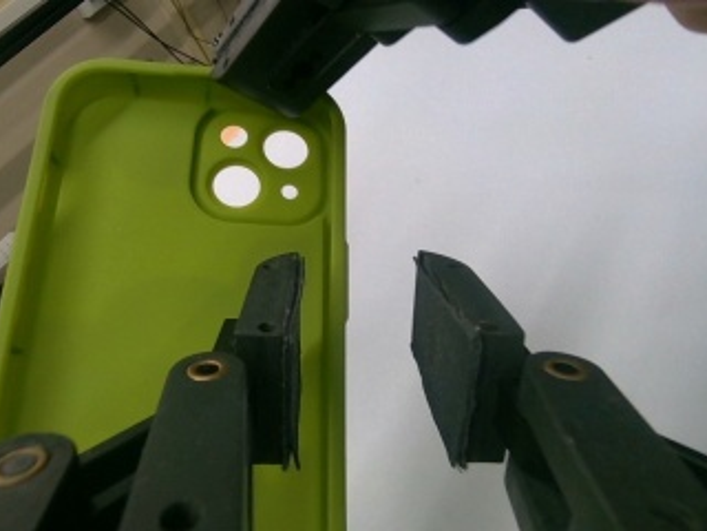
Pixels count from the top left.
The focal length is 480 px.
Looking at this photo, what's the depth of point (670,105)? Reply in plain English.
From the viewpoint of this photo, point (670,105) is 31 centimeters away.
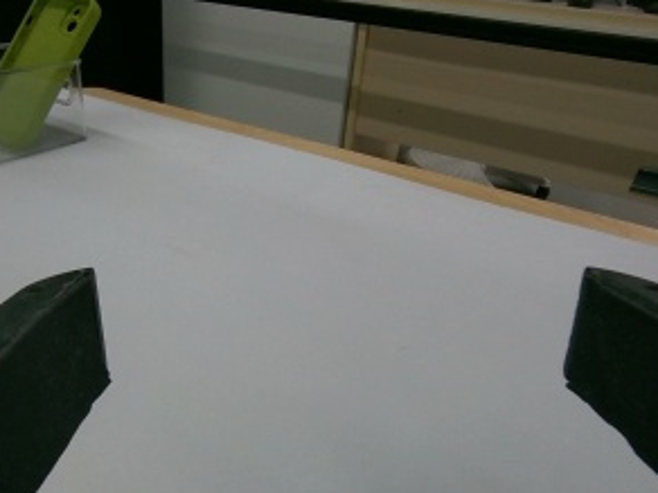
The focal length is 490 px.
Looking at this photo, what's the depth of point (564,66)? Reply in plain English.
From the viewpoint of this photo, point (564,66) is 128 centimeters away.
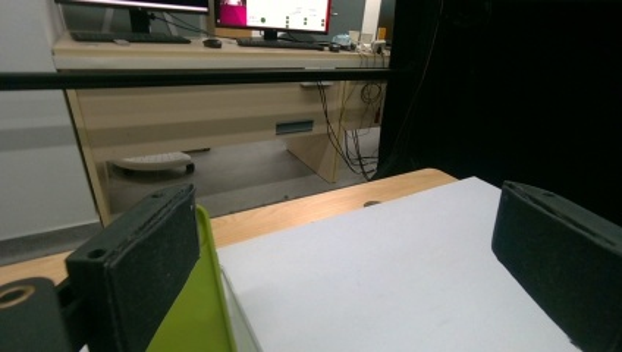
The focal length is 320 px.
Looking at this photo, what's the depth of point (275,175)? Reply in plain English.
From the viewpoint of this photo, point (275,175) is 196 centimeters away.
